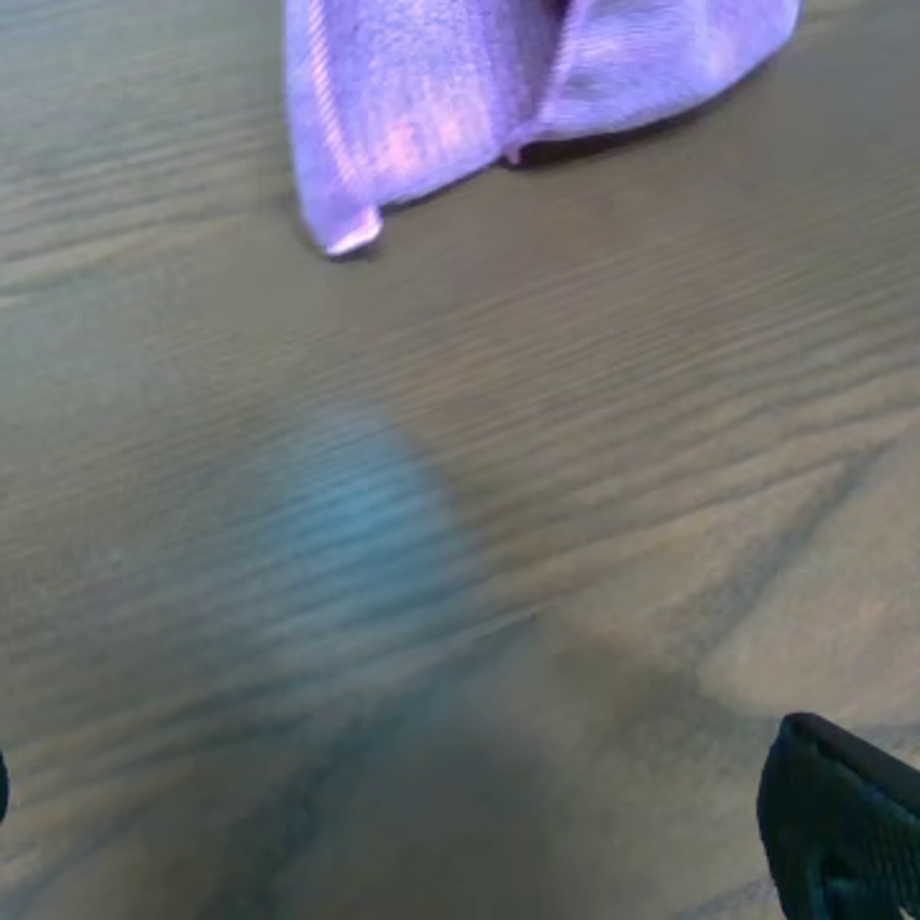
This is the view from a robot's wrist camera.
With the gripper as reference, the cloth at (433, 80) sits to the right.
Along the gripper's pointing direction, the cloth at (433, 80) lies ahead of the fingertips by 26 centimeters.
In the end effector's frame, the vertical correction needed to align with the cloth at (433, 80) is 6 centimeters up.
